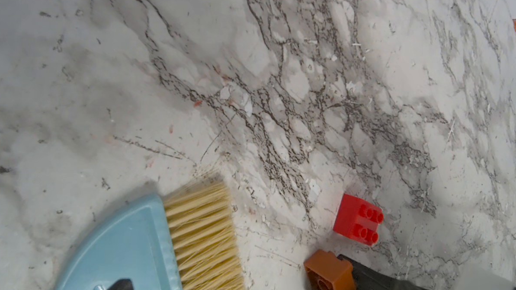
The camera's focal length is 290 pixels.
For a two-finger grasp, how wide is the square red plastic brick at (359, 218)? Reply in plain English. The real width of the square red plastic brick at (359, 218) is roughly 1.4in.
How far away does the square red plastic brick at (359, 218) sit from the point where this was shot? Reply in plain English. The square red plastic brick at (359, 218) is at a depth of 9.3in.
